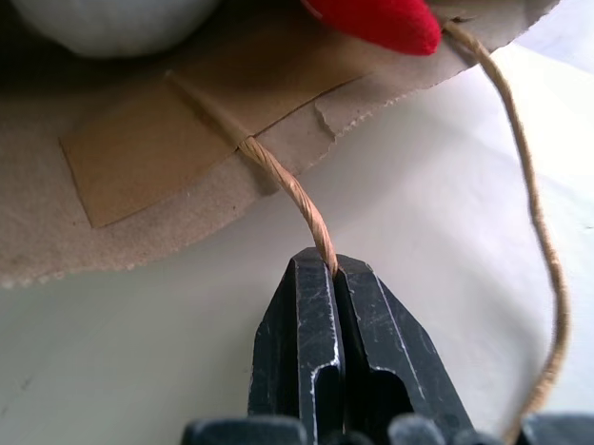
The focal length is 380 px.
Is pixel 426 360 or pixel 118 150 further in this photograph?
pixel 118 150

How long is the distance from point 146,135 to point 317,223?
57 millimetres

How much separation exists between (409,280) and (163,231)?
0.075 meters

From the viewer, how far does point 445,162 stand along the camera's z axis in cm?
14.3

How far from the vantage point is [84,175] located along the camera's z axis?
0.337ft

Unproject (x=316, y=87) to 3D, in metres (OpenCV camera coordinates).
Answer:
(0.006, -0.041, 0.114)

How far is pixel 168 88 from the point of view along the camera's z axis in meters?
0.119

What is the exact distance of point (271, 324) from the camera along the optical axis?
0.223 ft

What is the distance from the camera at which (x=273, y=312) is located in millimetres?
70

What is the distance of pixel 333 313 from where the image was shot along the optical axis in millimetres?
67

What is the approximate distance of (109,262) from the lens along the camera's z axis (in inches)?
3.66

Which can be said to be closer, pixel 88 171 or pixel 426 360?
pixel 426 360

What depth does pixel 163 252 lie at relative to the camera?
0.096 meters

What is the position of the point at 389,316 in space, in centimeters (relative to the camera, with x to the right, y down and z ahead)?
(1.7, 1.7, 6.8)

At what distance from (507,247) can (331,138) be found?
2.74 inches

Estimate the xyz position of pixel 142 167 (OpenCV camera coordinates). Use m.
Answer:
(-0.042, -0.015, 0.100)

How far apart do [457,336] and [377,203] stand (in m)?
0.050

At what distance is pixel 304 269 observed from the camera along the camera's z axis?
0.076m

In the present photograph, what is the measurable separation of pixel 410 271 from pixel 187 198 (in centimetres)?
7.2
